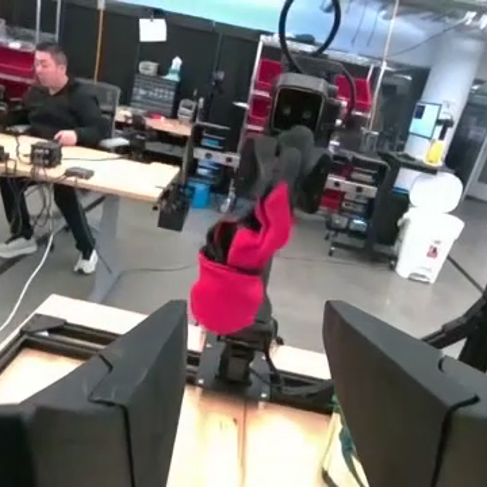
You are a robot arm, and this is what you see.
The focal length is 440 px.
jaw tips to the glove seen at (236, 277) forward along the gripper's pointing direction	22.8cm
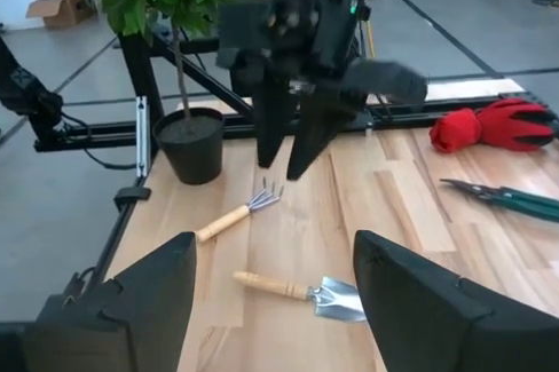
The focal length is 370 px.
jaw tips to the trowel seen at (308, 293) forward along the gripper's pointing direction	27.1cm
